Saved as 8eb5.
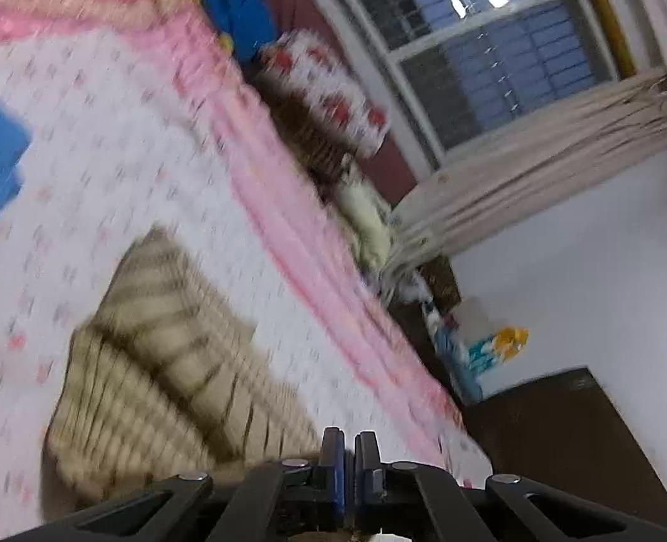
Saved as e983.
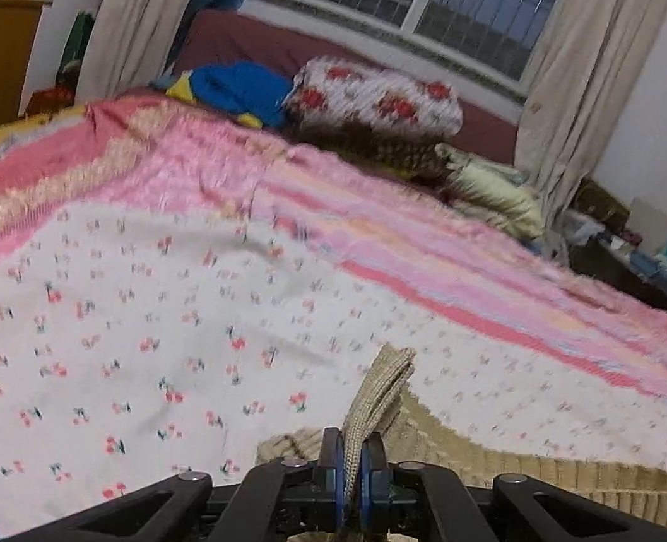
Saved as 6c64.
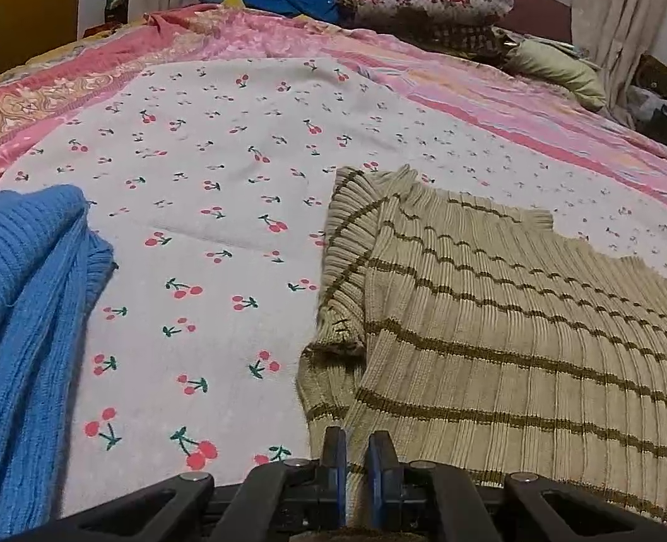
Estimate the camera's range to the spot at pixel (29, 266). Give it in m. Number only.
0.16
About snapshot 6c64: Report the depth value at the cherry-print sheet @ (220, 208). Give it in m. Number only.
0.28
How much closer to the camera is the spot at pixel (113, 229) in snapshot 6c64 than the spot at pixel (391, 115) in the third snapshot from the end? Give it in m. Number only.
2.08
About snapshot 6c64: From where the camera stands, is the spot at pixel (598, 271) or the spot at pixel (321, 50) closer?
spot at pixel (598, 271)
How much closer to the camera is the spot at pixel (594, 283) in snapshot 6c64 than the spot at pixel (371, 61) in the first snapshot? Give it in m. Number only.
1.99
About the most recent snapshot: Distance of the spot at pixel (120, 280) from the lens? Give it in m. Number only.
0.21
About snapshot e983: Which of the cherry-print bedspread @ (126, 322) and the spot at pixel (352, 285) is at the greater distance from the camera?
spot at pixel (352, 285)
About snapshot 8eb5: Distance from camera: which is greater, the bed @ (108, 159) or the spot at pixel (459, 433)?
spot at pixel (459, 433)
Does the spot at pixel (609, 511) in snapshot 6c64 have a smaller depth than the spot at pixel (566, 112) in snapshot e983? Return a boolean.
true
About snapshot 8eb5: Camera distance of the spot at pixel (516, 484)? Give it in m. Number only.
0.08
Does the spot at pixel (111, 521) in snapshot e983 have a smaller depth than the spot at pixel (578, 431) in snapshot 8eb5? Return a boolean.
true
